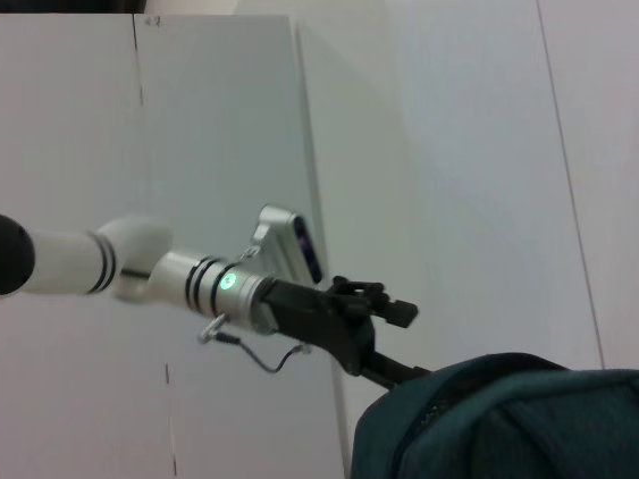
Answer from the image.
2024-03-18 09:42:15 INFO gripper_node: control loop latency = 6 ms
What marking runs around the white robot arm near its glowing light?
Dark rings
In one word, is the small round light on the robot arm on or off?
On
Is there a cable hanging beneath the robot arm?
Yes, a thin dark cable
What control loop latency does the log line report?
6 ms
What is the distance between the camera and the white wall seen at (233, 134) (metres)? Leave out the unit.
1.51
Judging from the image, how far is the spot at pixel (73, 207) from the white wall seen at (233, 134) (metres)? Leave out the unit.
0.37
